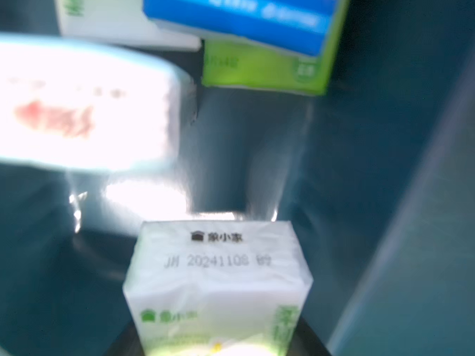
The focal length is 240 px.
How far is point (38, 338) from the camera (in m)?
0.115
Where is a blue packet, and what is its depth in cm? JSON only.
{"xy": [284, 19], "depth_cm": 6.4}
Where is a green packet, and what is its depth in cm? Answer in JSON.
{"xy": [240, 65], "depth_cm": 9.1}
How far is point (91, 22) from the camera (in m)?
0.082
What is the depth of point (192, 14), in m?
0.062
